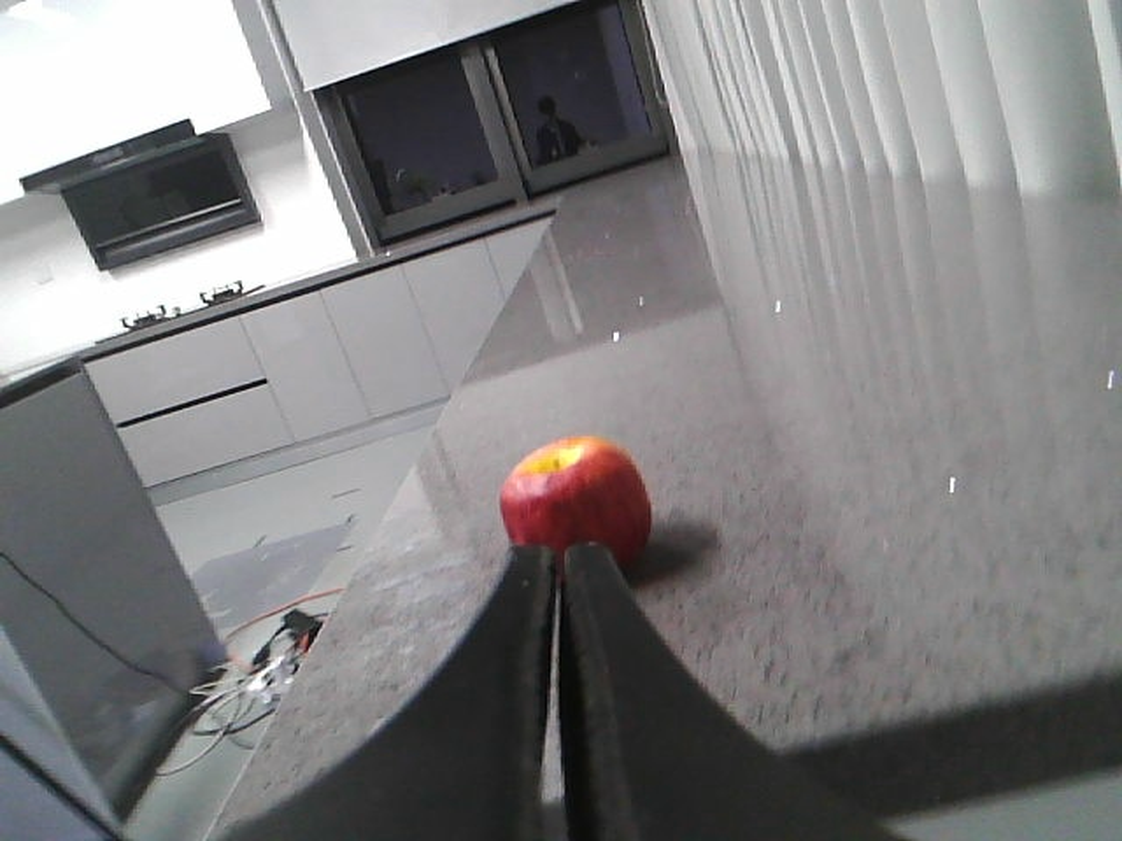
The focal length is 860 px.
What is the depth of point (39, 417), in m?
2.014
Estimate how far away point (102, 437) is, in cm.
219.8
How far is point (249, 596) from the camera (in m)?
2.871
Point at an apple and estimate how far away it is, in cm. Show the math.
Position in the image: (574, 491)
Edges: (500, 492), (648, 505)
Apparent size = sqrt((648 - 500)^2 + (505 - 492)^2) = 149 px
True size: about 7.1 cm
Distance from the camera = focal length * true size / apparent size = 860 * 7.1 / 149 = 41.0 cm
